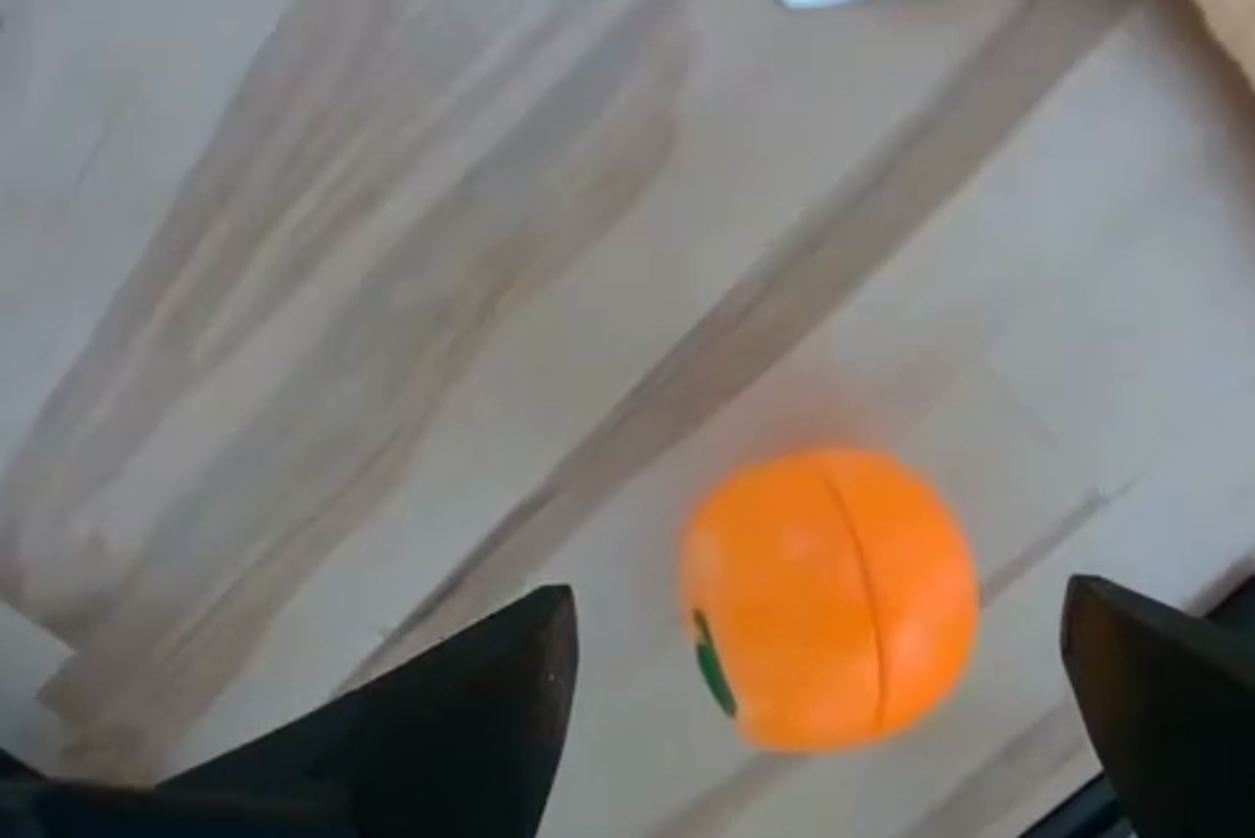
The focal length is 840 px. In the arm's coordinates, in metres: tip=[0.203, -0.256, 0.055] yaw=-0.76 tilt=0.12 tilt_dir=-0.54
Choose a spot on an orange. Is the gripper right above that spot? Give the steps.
Orange: at (828, 633)
Where the gripper would land: (791, 554)
Error right in the image ≈ 0.005 m
Error up in the image ≈ -0.011 m
Image right, in the arm's axes = (cos(yaw), sin(yaw)) = (cos(-0.76), sin(-0.76)) = (0.725, -0.689)
Image up, in the arm's axes = (-sin(yaw), cos(yaw)) = (0.689, 0.725)
Move = error right * image right + error up * image up = 0.005 * (0.725, -0.689) + (-0.011) * (0.689, 0.725) = (-0.004, -0.011) m
Target = tip + move = (0.203, -0.256) + (-0.004, -0.011) = (0.199, -0.267) m
Length of the move = sqrt((-0.004)^2 + (-0.011)^2) = 0.012 m
Lined up (within 0.02 m)? 0.012 < 0.02, so yes
